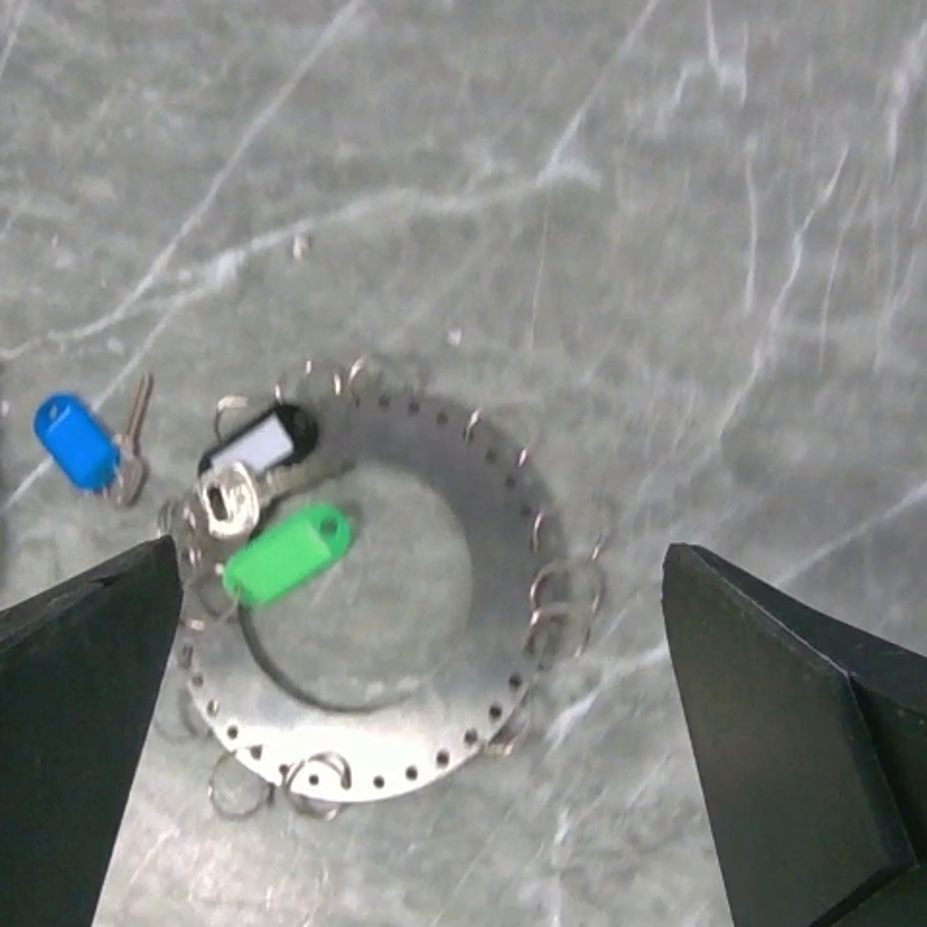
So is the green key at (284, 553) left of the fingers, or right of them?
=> left
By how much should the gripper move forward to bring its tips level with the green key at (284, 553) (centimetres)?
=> about 8.2 cm
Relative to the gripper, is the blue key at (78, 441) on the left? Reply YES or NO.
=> YES
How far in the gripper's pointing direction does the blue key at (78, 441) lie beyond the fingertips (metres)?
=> about 0.134 m
